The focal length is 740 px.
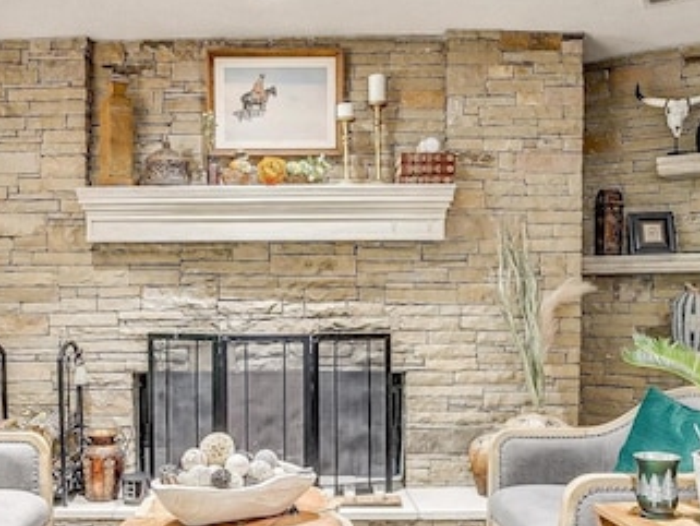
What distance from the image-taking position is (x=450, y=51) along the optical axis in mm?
3692

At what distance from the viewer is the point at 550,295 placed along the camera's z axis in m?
3.59

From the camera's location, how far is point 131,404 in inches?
140

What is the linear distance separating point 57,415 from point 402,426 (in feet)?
5.63

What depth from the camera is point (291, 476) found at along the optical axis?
2.08 meters

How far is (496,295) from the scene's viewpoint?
3696mm

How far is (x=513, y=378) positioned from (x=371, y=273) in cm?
86

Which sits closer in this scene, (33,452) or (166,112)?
(33,452)

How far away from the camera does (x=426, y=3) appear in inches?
132

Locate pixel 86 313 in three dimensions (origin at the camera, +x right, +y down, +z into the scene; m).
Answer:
(-1.31, 0.25, 3.57)

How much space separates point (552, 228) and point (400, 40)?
3.88 ft

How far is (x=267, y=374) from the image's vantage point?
11.8ft

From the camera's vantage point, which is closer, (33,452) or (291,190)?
(33,452)

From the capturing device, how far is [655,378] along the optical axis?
393cm

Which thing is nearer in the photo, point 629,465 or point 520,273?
point 629,465

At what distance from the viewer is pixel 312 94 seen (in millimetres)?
3710

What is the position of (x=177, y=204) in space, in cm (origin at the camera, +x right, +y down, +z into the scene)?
(-82, -27, 346)

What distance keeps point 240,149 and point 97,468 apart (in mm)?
1671

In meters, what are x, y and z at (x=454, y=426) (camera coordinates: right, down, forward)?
(0.51, 0.81, 3.65)

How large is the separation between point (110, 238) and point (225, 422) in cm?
104

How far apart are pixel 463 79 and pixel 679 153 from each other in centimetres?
122
